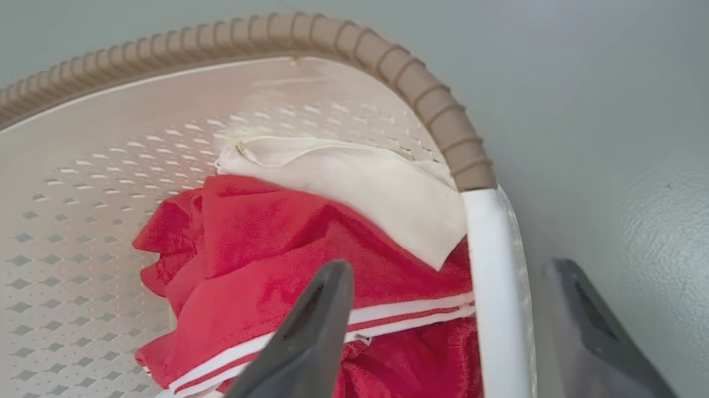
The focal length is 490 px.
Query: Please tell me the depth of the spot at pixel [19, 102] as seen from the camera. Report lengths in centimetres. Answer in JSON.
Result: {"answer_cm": 21.6}
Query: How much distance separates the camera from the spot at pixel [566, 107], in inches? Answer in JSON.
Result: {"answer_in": 9.3}
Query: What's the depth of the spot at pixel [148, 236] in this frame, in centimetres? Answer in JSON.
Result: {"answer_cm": 30.8}
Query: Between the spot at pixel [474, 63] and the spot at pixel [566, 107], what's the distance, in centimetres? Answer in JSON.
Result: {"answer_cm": 5.6}
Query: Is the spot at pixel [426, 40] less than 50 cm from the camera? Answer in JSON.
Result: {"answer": true}
